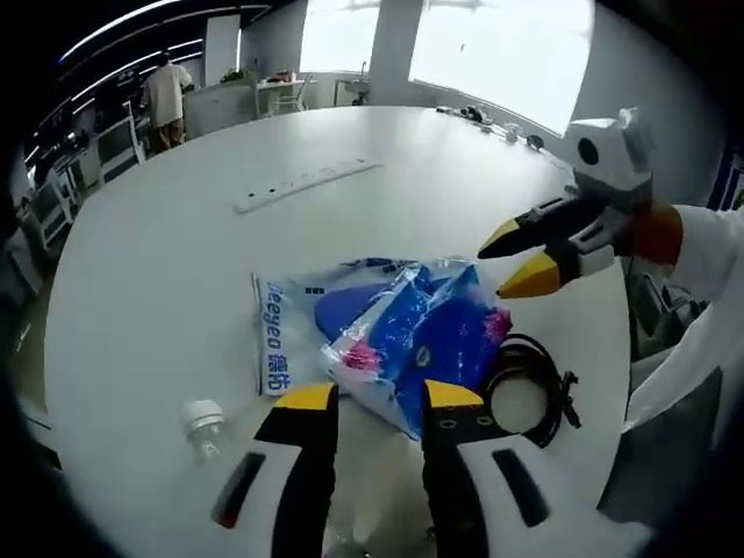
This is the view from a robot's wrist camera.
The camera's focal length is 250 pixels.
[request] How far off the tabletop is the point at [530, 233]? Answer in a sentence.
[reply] Its height is 0.090 metres.
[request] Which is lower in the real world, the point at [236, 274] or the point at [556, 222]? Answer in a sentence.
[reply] It's the point at [236, 274].
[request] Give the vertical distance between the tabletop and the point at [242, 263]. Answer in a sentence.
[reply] Its height is 0.000 metres.
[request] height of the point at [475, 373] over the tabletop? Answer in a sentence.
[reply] Its height is 0.028 metres.
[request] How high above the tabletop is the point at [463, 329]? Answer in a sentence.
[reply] It's 0.034 metres up.
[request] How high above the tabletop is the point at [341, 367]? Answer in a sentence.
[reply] Its height is 0.029 metres.
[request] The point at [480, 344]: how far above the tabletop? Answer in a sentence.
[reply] It's 0.032 metres up.
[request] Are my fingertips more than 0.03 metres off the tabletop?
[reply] Yes.
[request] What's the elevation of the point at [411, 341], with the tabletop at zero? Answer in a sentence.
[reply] It's 0.042 metres up.
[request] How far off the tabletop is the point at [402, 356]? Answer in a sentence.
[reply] Its height is 0.040 metres.
